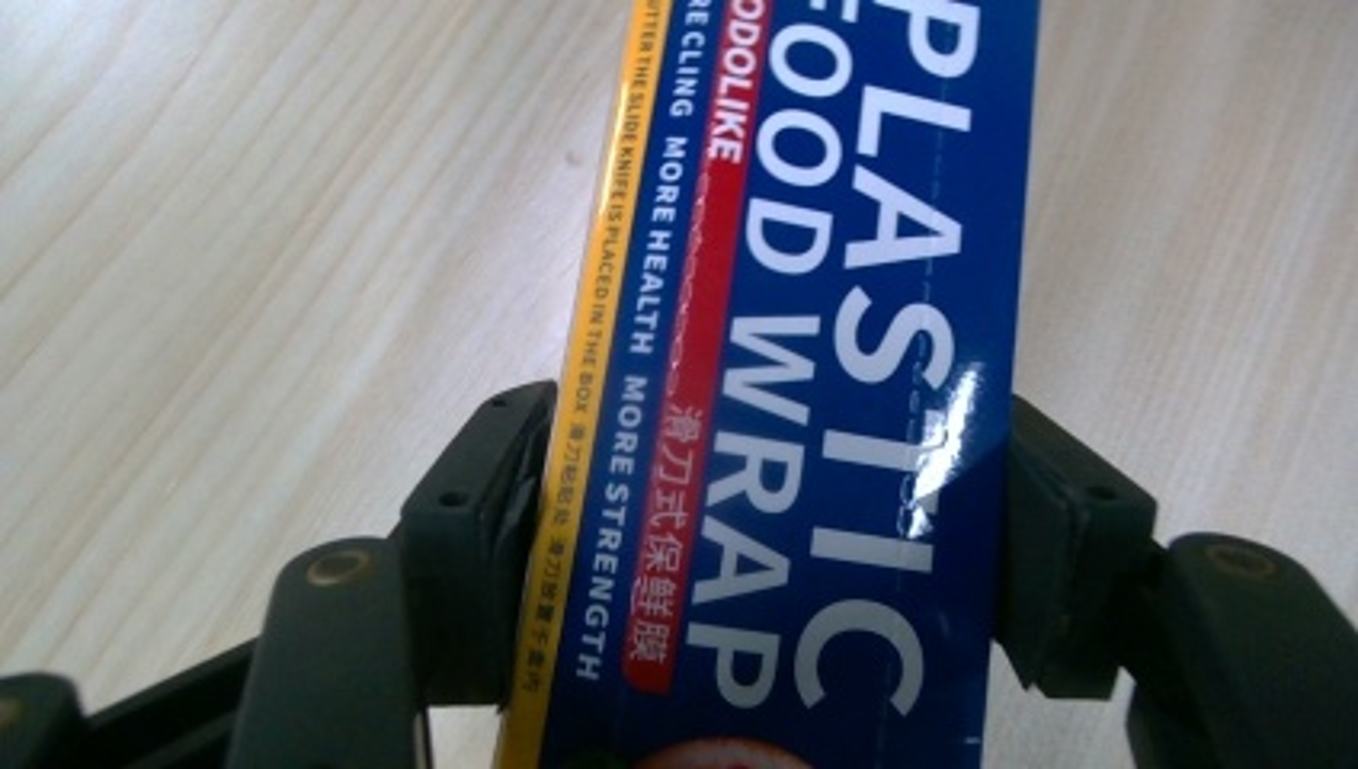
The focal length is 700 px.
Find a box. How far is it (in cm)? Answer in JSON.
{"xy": [760, 591], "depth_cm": 7.5}
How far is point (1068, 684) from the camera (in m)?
0.074
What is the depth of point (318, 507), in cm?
12.1
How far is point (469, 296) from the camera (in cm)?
12.9
